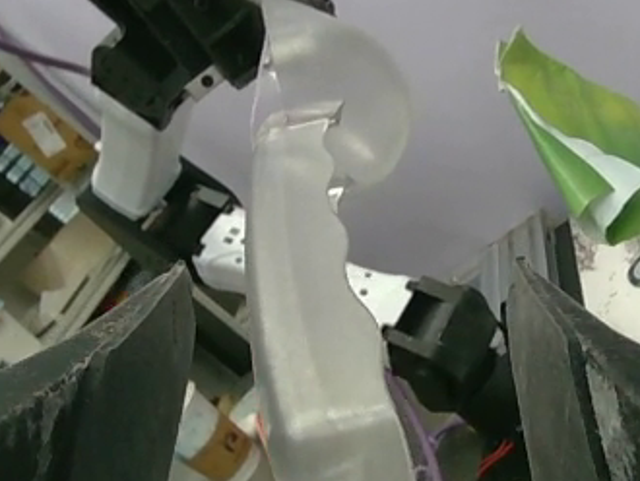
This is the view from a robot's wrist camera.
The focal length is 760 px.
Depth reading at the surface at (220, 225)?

approximately 69.0 centimetres

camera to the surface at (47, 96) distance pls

approximately 86.5 centimetres

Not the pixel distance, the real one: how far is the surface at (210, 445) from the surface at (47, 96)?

approximately 45.9 centimetres

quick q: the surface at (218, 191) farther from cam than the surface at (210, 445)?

nope

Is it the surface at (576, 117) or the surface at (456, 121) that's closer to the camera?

the surface at (576, 117)

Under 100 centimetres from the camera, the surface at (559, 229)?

yep

